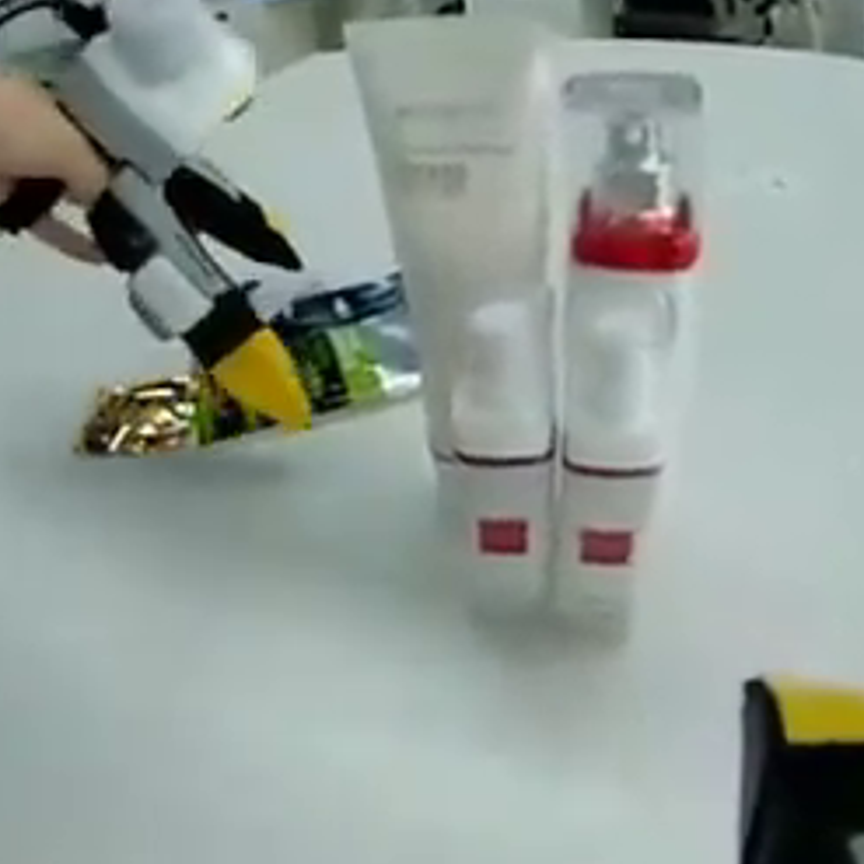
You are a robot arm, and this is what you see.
The small white bottle @ (498, 407) — how wide is it in reality?
Around 0.025 metres.
What depth does the camera see the small white bottle @ (498, 407) at?
Around 0.185 metres.
